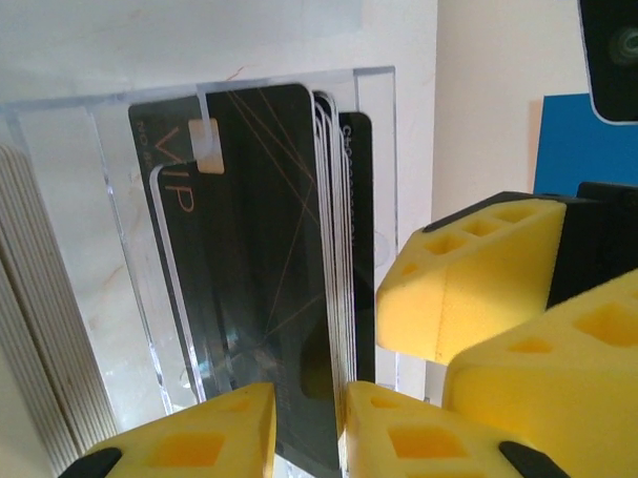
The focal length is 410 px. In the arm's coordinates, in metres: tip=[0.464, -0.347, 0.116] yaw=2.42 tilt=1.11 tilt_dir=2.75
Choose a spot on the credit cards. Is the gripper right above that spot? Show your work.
Credit cards: pixel (259, 240)
Spot straight below the gripper: (309, 402)
Gap right in the image ≈ -0.007 m
Gap up in the image ≈ 0.038 m
Image right, in the arm's axes = (cos(yaw), sin(yaw)) = (cos(2.42), sin(2.42)) = (-0.751, 0.661)
Image up, in the arm's axes = (-sin(yaw), cos(yaw)) = (-0.661, -0.751)
Move = gap right × image right + gap up × image up = -0.007 × (-0.751, 0.661) + 0.038 × (-0.661, -0.751) = (-0.020, -0.033) m
Target = tip + move = (0.464, -0.347) + (-0.020, -0.033) = (0.444, -0.380) m
Length of the move = √((-0.020)² + (-0.033)²) = 0.039 m
Lined up (within 0.02 m)? 0.039 ≥ 0.02, so no
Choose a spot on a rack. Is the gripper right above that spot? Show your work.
Rack: pixel (70, 207)
Spot straight below the gripper: (309, 402)
Gap right in the image ≈ 0.005 m, ignoring height (the point only appears left of the landing spot because of the viewpoint)
Gap up in the image ≈ 0.043 m
Image right, in the arm's axes = (cos(yaw), sin(yaw)) = (cos(2.42), sin(2.42)) = (-0.751, 0.661)
Image up, in the arm's axes = (-sin(yaw), cos(yaw)) = (-0.661, -0.751)
Move = gap right × image right + gap up × image up = 0.005 × (-0.751, 0.661) + 0.043 × (-0.661, -0.751) = (-0.032, -0.029) m
Target = tip + move = (0.464, -0.347) + (-0.032, -0.029) = (0.432, -0.376) m
Length of the move = √((-0.032)² + (-0.029)²) = 0.043 m
Lined up (within 0.02 m)? 0.043 ≥ 0.02, so no
